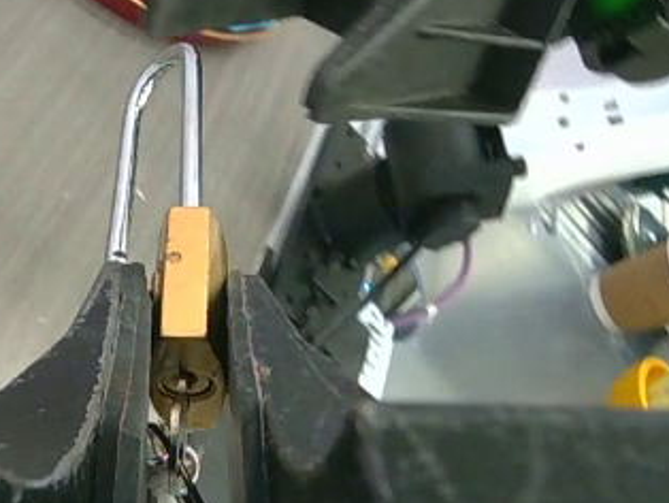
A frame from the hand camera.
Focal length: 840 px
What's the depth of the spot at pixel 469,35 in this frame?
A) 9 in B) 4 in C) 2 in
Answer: A
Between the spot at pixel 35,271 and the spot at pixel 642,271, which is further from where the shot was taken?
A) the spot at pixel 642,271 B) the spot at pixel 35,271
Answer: A
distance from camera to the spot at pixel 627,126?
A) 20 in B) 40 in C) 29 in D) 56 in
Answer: A
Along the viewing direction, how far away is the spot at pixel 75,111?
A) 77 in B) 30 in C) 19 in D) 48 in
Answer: C
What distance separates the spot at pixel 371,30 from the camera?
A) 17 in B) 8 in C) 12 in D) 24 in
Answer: B
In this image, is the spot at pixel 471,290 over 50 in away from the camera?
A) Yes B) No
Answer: B
